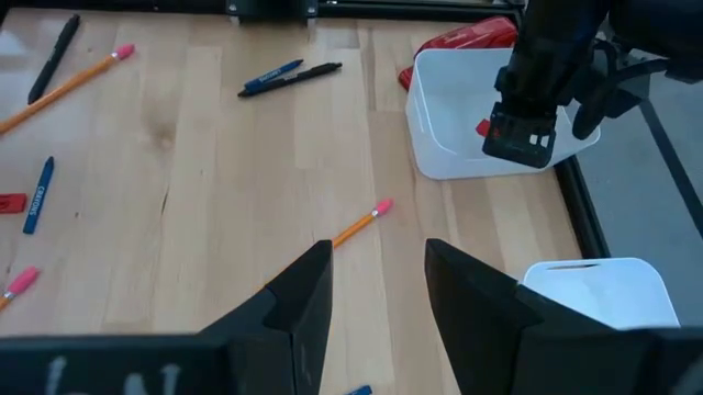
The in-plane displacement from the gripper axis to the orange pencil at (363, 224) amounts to 1 millimeter right and 117 millimeters down.
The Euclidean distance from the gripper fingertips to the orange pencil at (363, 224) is 296 millimeters.
